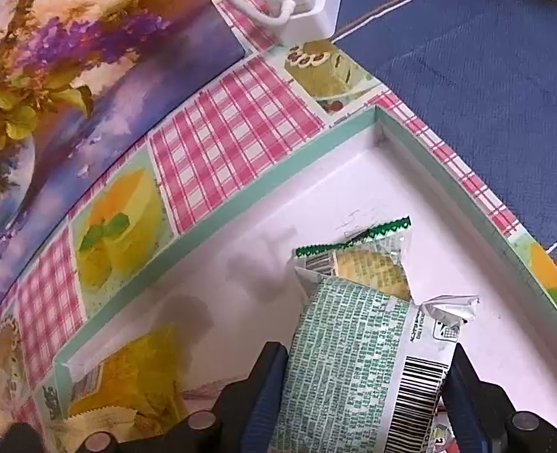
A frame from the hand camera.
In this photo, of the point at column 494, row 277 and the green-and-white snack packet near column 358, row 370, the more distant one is the point at column 494, row 277.
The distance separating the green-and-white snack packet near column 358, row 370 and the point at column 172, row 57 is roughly 29.0 centimeters.
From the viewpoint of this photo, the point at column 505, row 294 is 14.8 centimeters away.
